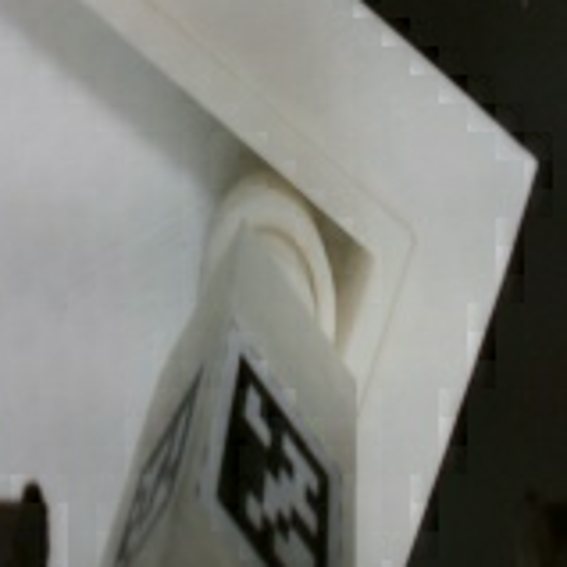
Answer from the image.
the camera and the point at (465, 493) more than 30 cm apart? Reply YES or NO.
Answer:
NO.
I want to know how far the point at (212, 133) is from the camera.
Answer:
Approx. 15 cm.
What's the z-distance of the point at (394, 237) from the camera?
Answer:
Approx. 13 cm.
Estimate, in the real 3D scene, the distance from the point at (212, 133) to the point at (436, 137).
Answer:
Approx. 6 cm.
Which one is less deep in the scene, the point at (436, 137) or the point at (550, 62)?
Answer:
The point at (436, 137).
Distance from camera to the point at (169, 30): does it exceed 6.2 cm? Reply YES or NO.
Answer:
YES.
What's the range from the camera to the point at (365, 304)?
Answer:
Approx. 13 cm.
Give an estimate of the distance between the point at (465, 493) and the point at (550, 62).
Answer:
Approx. 7 cm.
